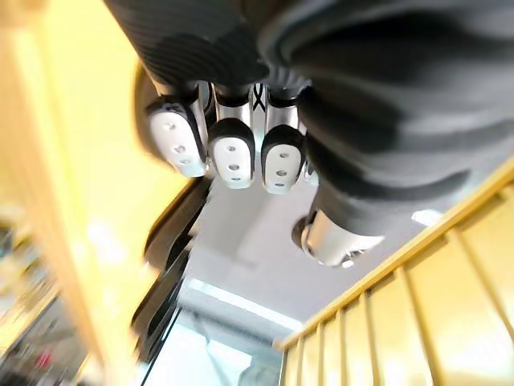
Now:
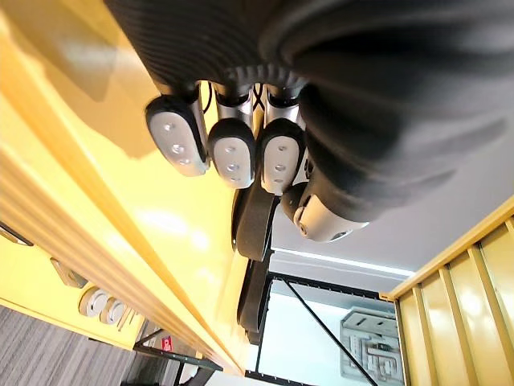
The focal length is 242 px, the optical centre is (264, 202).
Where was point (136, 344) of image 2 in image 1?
[10, 347]
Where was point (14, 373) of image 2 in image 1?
out of view
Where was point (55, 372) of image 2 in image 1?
out of view
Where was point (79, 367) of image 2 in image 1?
out of view
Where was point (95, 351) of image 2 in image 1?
out of view
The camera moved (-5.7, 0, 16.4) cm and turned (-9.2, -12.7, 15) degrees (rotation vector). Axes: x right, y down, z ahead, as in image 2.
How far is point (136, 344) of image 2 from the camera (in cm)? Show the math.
Match in image 1: (10, 347)
Lens distortion: too large to triangulate
Estimated depth ≈ 102.6 cm
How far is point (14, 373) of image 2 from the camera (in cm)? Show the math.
Match in image 1: out of view, so can't triangulate
Estimated depth ≈ 74.0 cm
